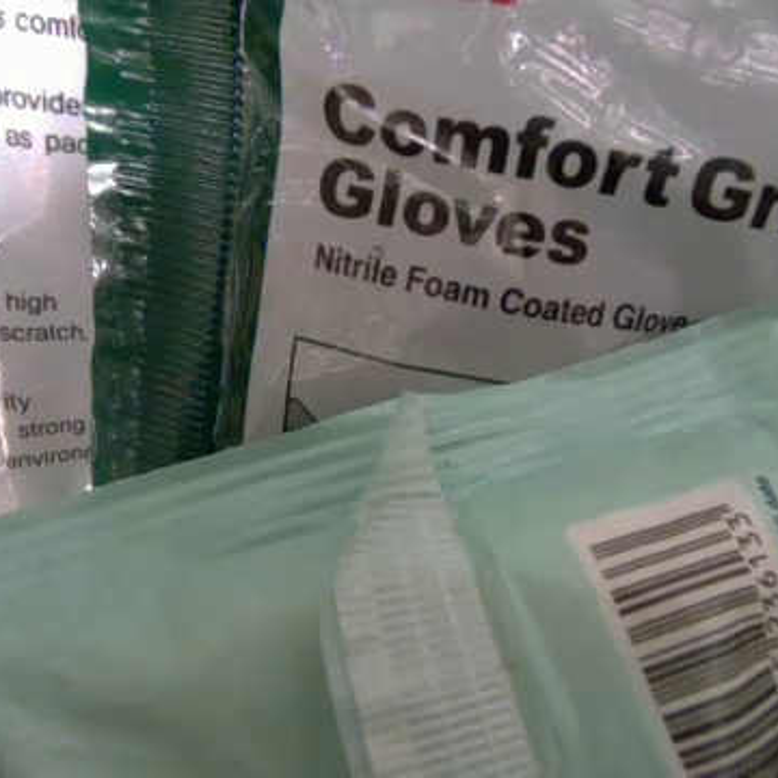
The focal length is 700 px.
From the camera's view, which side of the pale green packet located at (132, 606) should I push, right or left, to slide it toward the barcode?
left

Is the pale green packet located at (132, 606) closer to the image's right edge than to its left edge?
no

